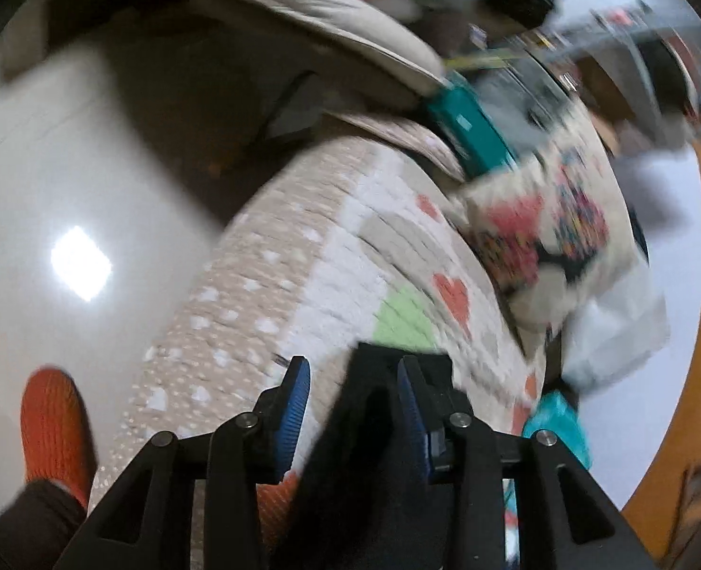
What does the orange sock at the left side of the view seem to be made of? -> Knitted fabric
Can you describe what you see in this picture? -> A bed with a heart-patterned cover has a black cloth lying on it and a floral cushion farther back, with a shiny pale floor and a foot in an orange sock to the left.
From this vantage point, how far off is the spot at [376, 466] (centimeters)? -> 18.1 cm
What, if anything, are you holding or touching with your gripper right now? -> My gripper is open and doesn't appear to be gripping anything, though a black cloth lies beneath its fingers.
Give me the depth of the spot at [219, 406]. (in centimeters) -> 17.0 cm
